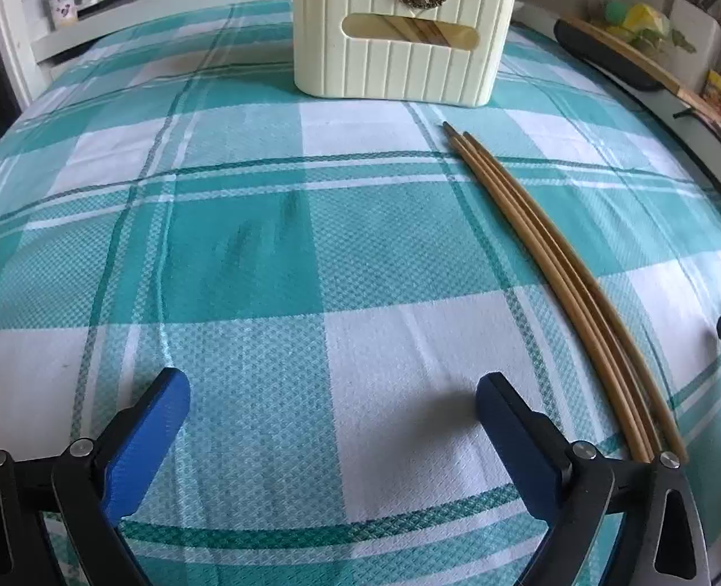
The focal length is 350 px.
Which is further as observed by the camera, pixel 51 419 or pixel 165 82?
pixel 165 82

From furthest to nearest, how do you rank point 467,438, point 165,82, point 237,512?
point 165,82 > point 467,438 > point 237,512

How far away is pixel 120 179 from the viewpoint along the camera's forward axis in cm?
16.3

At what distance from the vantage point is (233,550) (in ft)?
0.261

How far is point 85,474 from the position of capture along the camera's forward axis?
0.052 meters

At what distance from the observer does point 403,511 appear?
9.3cm

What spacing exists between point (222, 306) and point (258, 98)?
0.178 m

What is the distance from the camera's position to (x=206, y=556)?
7.7 centimetres

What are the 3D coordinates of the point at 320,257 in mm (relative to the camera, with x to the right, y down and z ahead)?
(-17, -15, 144)

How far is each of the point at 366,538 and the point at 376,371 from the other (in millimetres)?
57

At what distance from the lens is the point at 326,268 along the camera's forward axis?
141 millimetres

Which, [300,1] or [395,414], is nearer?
[395,414]

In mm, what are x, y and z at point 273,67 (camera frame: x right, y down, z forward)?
(-74, -200, 259)

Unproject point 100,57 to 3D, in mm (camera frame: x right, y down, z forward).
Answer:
(-371, -340, 317)

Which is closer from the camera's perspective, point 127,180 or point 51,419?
point 51,419

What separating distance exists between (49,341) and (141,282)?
0.174 ft

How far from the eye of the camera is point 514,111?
0.250 m

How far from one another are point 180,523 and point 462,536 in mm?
87

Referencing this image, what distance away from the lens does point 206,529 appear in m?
0.082

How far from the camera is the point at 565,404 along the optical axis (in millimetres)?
115

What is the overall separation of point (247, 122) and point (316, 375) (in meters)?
0.172

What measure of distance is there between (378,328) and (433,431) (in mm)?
42

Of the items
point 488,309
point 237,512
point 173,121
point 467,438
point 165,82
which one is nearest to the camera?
point 237,512
